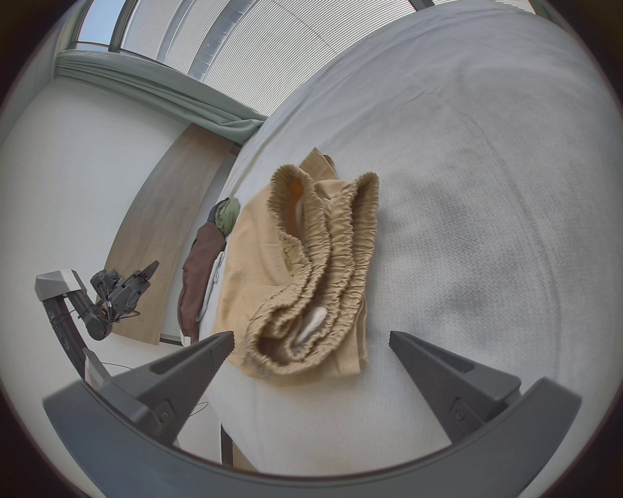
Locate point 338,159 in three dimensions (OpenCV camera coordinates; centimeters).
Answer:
(3.3, -11.0, 18.8)

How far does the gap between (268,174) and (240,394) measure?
420 mm

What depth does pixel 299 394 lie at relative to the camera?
11.6 centimetres

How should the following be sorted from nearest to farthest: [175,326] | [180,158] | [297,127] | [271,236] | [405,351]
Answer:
[405,351]
[271,236]
[297,127]
[175,326]
[180,158]

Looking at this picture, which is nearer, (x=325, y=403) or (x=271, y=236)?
(x=325, y=403)

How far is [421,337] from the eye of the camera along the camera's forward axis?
2.98 inches

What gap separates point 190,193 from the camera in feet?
2.94

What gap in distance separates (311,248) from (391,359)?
87 millimetres

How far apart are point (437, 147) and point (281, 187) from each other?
127mm

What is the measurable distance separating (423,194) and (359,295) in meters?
0.08

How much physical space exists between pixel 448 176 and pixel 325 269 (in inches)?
4.20

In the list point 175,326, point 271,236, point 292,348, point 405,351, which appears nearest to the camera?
point 405,351

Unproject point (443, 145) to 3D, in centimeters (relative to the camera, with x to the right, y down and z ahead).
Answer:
(10.1, -7.9, 9.4)

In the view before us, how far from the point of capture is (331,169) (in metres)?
0.18

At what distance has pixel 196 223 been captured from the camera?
90.8cm

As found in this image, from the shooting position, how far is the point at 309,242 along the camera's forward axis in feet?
0.39

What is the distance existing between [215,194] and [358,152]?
3.731ft

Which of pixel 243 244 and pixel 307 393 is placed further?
pixel 243 244

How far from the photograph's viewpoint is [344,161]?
0.18 m

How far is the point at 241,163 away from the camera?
821mm

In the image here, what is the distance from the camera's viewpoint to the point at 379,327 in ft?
0.31

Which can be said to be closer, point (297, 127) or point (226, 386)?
point (226, 386)

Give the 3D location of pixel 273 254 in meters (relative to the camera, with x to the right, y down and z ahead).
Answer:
(-0.038, 0.005, 0.172)
